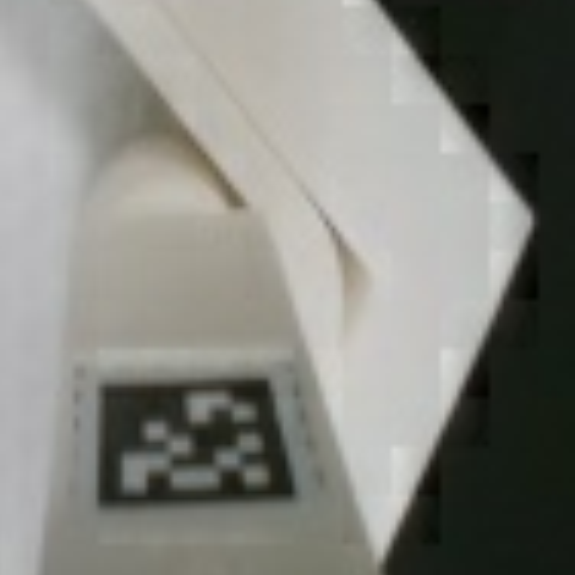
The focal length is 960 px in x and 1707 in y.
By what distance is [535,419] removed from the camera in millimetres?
213

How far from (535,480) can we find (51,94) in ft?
0.368

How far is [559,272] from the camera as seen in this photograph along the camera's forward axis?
0.687 feet

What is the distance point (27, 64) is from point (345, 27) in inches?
2.38

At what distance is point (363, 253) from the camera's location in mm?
173

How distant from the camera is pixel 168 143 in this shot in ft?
0.585

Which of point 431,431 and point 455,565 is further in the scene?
point 455,565

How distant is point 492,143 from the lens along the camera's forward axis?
203mm

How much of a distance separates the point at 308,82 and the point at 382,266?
23 millimetres

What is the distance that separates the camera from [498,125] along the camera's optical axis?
7.96 inches

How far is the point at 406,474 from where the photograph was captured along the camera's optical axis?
18.0cm

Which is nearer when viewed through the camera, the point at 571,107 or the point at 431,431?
the point at 431,431

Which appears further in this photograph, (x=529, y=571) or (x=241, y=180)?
(x=529, y=571)

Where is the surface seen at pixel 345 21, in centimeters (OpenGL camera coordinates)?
(0.9, 2.5, -16.6)

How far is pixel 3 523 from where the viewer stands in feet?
0.630

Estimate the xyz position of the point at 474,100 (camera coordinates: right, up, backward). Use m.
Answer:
(0.036, 0.021, -0.200)

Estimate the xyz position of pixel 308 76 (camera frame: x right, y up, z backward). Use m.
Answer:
(0.003, 0.020, -0.166)

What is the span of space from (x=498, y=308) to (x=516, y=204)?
0.032 metres

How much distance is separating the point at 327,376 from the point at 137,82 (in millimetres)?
49

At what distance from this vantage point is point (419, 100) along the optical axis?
0.171 m
